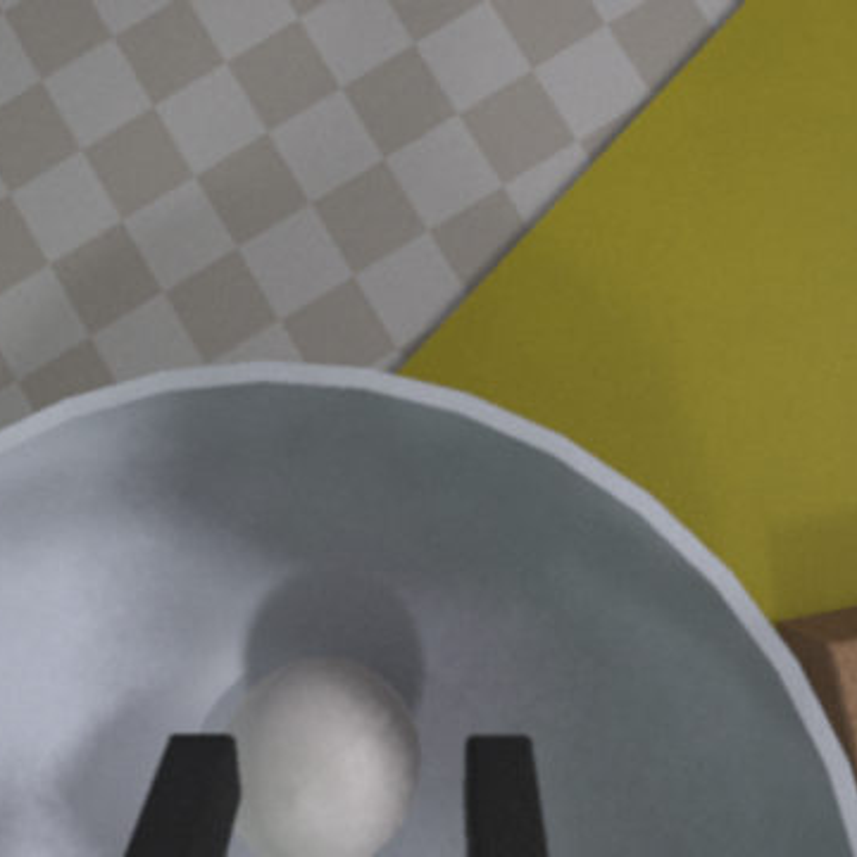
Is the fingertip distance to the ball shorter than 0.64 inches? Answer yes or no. No
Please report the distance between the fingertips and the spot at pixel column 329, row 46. It measures 6.5 inches.
